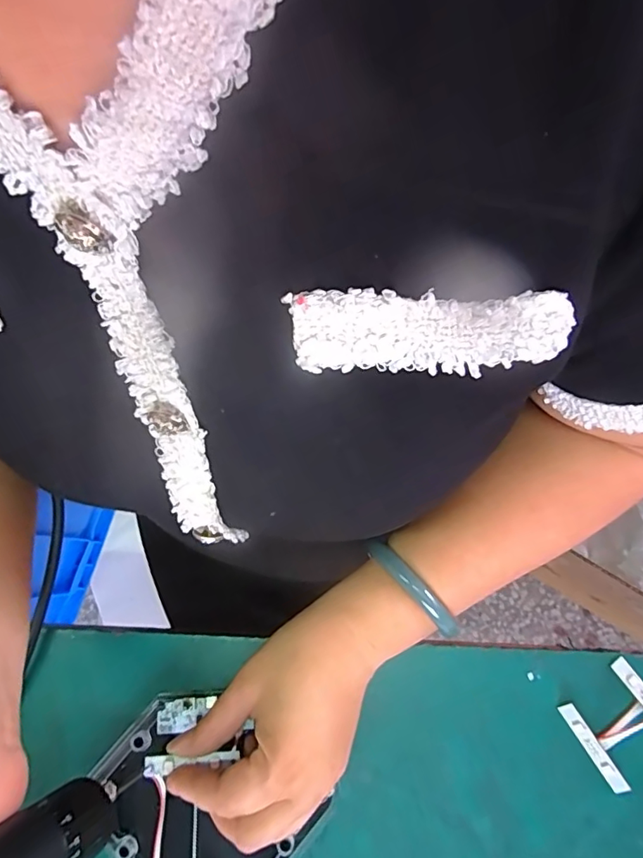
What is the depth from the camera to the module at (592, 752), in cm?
30.9
